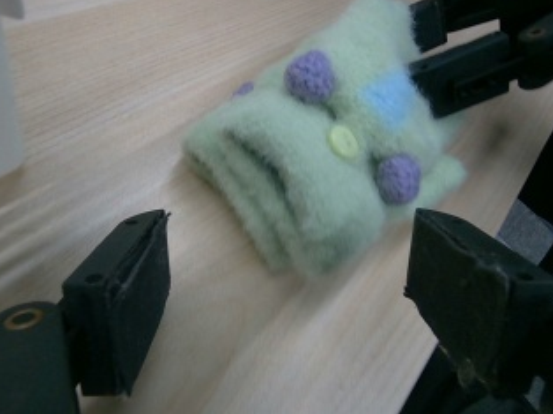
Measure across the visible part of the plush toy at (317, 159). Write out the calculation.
Actual span ≈ 7.7 cm
Endpoints: (241, 218), (413, 87)
Apparent span = √((413 - 241)² + (218 - 87)²) = 216 px
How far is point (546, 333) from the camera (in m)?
0.06
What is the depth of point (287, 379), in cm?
12.0
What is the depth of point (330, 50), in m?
0.12
